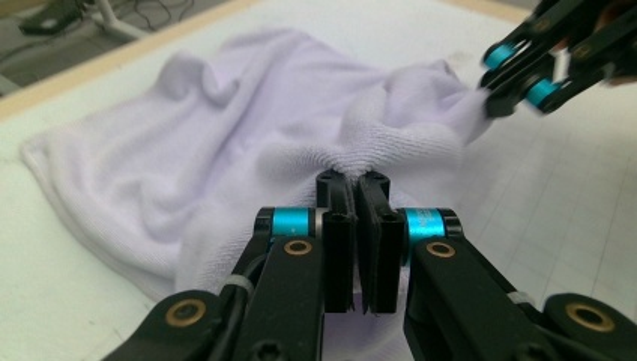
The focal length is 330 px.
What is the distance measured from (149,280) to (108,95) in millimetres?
230

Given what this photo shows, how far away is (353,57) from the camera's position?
0.387m

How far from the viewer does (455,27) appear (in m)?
0.441

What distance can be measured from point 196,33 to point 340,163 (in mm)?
395

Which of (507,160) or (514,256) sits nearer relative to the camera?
(514,256)

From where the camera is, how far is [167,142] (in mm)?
293

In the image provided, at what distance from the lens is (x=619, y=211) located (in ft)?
0.813

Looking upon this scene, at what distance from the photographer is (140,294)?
0.677 ft

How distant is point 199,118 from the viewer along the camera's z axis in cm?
31.3

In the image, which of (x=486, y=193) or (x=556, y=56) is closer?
(x=556, y=56)

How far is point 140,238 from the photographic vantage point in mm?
232

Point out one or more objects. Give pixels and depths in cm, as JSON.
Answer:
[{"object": "towel", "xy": [248, 142], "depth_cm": 29.0}]

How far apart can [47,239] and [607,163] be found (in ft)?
1.476

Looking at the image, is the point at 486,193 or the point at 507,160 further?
the point at 507,160

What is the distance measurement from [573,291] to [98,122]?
0.411 m

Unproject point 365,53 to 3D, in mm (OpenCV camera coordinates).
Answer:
(57, -155, 396)

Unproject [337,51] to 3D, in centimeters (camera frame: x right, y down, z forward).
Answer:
(2.2, -15.5, 39.2)

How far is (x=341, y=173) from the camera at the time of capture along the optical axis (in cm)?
12.3
